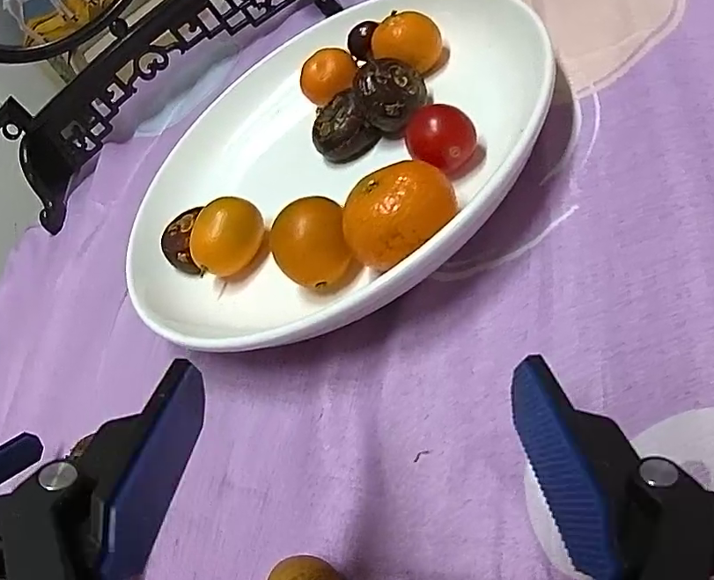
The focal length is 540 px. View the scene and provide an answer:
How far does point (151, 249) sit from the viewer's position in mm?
302

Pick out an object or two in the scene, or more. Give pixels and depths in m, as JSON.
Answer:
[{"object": "plate", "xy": [238, 146], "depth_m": 0.355}]

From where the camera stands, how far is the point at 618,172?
0.19 m

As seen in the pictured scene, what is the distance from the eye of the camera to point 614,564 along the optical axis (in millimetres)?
65

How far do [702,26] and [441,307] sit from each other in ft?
0.62

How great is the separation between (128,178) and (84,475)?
18.11 inches

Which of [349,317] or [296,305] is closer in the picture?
[349,317]

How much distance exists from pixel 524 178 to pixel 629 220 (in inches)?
2.17

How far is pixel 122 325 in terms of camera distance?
0.32 metres

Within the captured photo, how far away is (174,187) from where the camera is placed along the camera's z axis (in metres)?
0.34

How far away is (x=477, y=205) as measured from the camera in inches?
6.94

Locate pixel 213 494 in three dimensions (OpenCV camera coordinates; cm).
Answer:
(-6.0, 8.7, 21.1)

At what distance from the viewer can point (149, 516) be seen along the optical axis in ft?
0.28

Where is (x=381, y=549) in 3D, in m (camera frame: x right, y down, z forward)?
(0.008, 0.085, 0.163)

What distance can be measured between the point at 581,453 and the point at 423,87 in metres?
0.23

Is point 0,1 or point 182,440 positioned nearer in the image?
point 182,440

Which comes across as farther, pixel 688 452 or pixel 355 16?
pixel 355 16

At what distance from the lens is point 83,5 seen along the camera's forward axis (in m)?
0.44
